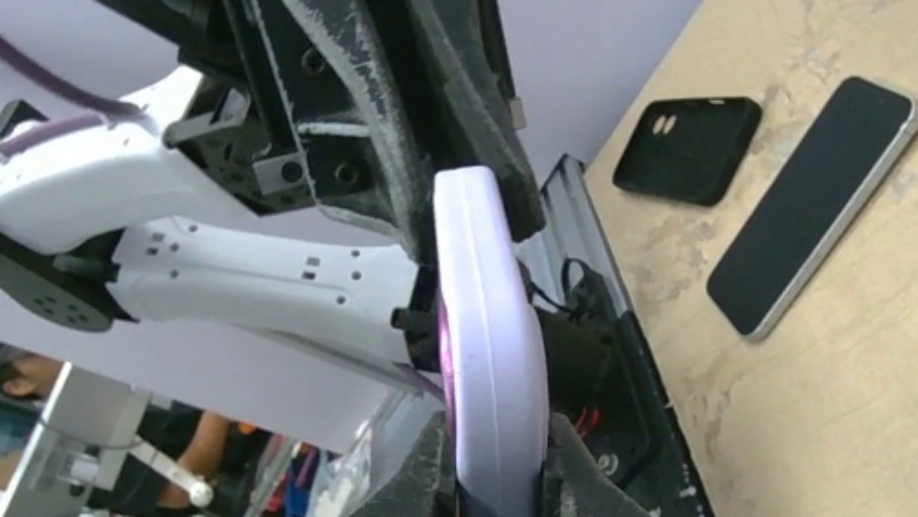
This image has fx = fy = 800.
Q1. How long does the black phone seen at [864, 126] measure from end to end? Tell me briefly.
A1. 14.2 cm.

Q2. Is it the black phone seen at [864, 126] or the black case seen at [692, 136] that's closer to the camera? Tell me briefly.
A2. Closer: the black phone

